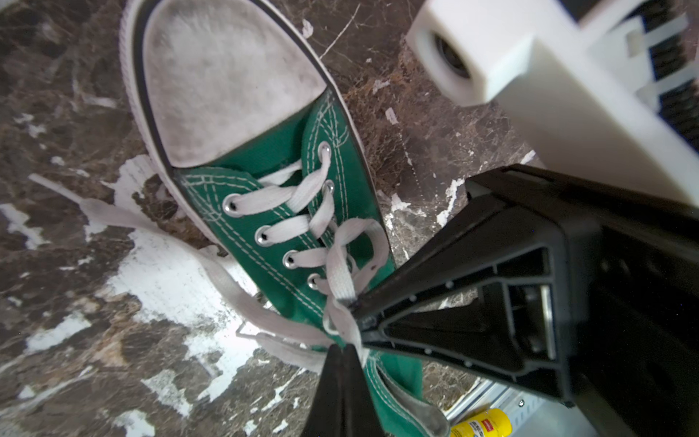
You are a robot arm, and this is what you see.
- estimated depth of the surface at (502, 321): 9 centimeters
- direct distance the surface at (457, 79)–the surface at (502, 321): 9 centimeters
- estimated depth of the surface at (129, 113): 11 centimeters
- Euclidean the surface at (50, 265)–the surface at (357, 146): 15 centimeters
- the surface at (409, 109) distance from lens: 17 centimeters
- range to the surface at (457, 79): 8 centimeters
- distance from camera to the surface at (190, 40): 8 centimeters
